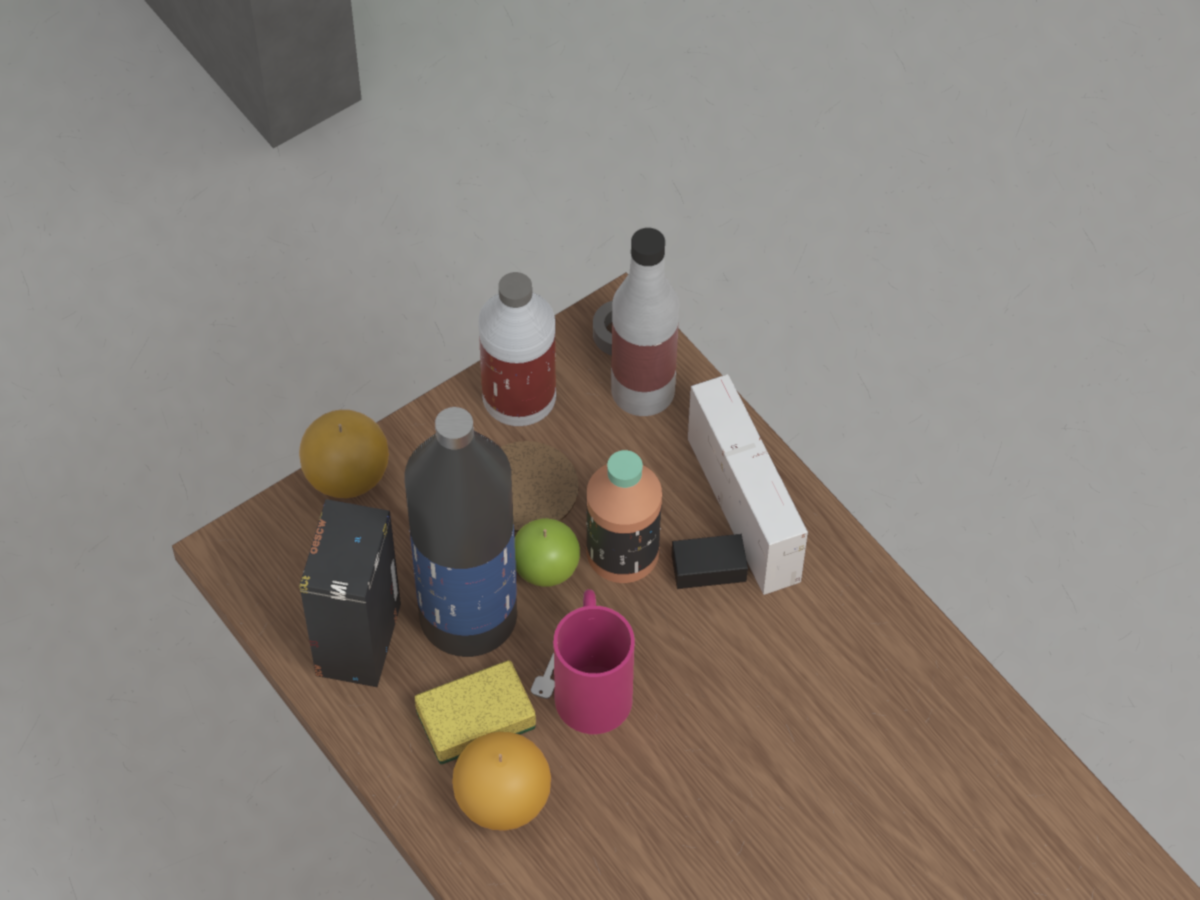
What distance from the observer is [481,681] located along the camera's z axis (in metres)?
2.308

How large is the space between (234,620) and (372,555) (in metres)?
0.213

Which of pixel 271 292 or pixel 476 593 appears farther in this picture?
pixel 271 292

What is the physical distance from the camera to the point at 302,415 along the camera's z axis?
134.07 inches

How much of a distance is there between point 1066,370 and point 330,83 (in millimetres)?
1061

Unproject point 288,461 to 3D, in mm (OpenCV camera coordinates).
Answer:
(-394, 15, 3368)

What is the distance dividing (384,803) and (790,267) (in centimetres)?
144.1

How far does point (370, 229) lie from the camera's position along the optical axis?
356.7 centimetres

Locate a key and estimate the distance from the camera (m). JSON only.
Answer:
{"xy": [544, 683], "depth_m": 2.336}

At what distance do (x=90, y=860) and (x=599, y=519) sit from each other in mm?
1042

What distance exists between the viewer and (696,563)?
237.6 cm

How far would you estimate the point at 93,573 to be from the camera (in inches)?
129.06

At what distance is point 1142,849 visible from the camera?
2.257 m

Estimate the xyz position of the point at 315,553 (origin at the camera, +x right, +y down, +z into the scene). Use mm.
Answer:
(-238, 86, 2222)

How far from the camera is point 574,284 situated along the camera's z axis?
11.548 ft

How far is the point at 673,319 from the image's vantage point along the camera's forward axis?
2.383 metres

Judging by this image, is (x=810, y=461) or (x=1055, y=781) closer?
(x=1055, y=781)

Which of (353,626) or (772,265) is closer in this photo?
(353,626)
